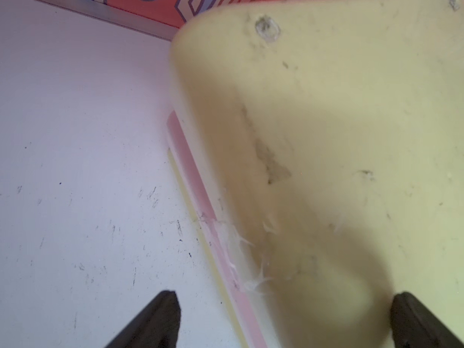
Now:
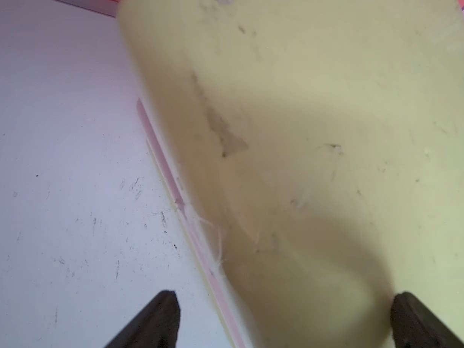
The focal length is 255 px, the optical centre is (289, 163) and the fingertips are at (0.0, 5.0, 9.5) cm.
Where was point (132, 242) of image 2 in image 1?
[148, 249]
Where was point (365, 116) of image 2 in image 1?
[394, 143]
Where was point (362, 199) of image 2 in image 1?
[391, 223]
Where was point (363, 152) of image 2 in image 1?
[393, 178]
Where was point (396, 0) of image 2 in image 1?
[420, 31]
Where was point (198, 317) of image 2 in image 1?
[210, 325]
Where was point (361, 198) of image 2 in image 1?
[390, 222]
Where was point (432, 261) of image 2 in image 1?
[455, 282]
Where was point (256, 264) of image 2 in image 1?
[297, 284]
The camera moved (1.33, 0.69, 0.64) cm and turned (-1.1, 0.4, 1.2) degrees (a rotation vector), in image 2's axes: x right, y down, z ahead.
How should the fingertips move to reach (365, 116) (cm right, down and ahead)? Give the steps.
Same point in image 1: (394, 143)
Lens distortion: small
With the camera's turn undone = (394, 143) rotated by (1.1, -0.4, -1.2) degrees = (392, 136)
Shift in x = 392 - 365 = 27 px
Pixels from centre = 392 - 289 = 103 px
Depth = (focal length × move right - pixels from centre × move ahead) / shift = (255 × 1.33 - 103 × 0.64) / 27 = (339.15 - 65.92) / 27 = 273.23 / 27 = 10.1 cm
Right of the camera = (x - centre x) × depth / focal length = (365 - 289) × 10.1 / 255 = 3.0 cm
Down from the camera = (y - centre y) × depth / focal length = (116 - 163) × 10.1 / 255 = -1.9 cm
Offset = (right, down, depth) - fingertips = (3.0, -1.9, 10.1) - (0.0, 5.0, 9.5) = (3.0, -6.9, 0.6) cm
If I closed now, would that point be between the fingertips? no
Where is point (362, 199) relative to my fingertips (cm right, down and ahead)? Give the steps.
Same point in image 1: (391, 223)
Lens distortion: small
With the camera's turn undone = (391, 223) rotated by (1.1, -0.4, -1.2) degrees = (390, 216)
Shift in x = 390 - 362 = 28 px
Pixels from centre = 390 - 289 = 101 px
Depth = (focal length × move right - pixels from centre × move ahead) / shift = (255 × 1.33 - 101 × 0.64) / 28 = (339.15 - 64.64) / 28 = 274.51 / 28 = 9.8 cm
Right of the camera = (x - centre x) × depth / focal length = (362 - 289) × 9.8 / 255 = 2.8 cm
Down from the camera = (y - centre y) × depth / focal length = (199 - 163) × 9.8 / 255 = 1.4 cm
Offset = (right, down, depth) - fingertips = (2.8, 1.4, 9.8) - (0.0, 5.0, 9.5) = (2.8, -3.6, 0.3) cm
If I closed now, would that point be between the fingertips? no
